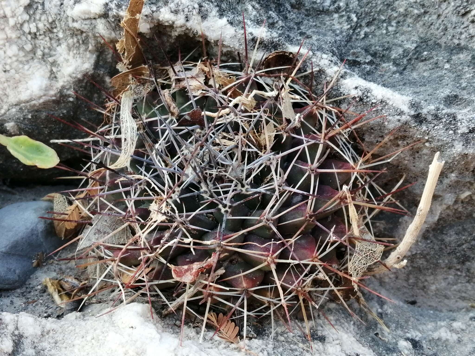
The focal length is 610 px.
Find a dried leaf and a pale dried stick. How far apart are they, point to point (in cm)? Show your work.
Dried leaf: at (364, 255), depth ≈ 18.4 cm
Pale dried stick: at (415, 222), depth ≈ 18.4 cm
Difference in the image plane ≈ 1.9 cm
Depth difference = 18.4 - 18.4 = 0.0 cm
Distance = √(difference in the image plane² + depth difference²) = √(1.9² + 0.0²) = 1.9 cm
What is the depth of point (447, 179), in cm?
20.4
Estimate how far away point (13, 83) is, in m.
0.214
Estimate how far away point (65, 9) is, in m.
0.206
